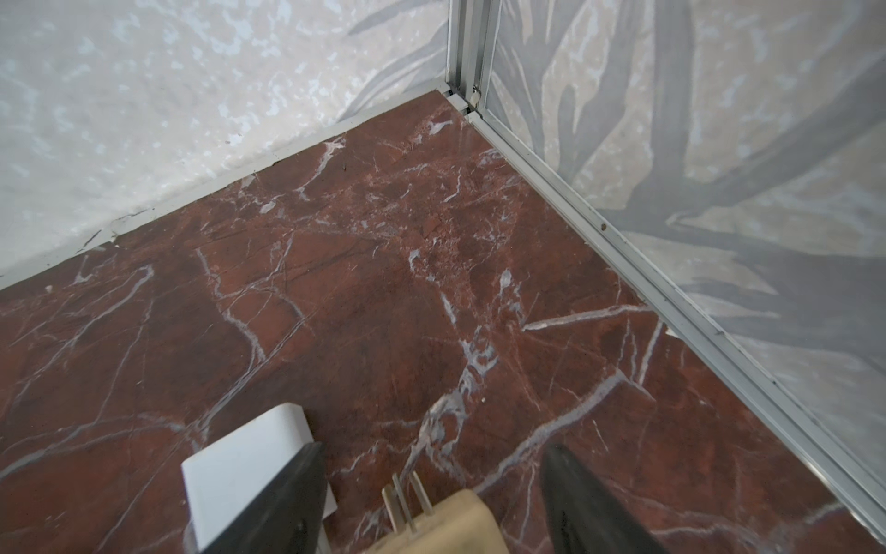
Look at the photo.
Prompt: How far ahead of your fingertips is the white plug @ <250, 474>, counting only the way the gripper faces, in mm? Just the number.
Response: 23

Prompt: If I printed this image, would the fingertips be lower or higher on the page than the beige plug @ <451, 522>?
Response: higher

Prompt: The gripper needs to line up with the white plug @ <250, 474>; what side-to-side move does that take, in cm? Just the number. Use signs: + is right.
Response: -8.1

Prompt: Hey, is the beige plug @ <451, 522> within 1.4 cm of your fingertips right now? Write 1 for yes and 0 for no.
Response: 0

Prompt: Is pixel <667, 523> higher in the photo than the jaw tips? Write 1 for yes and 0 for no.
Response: 0

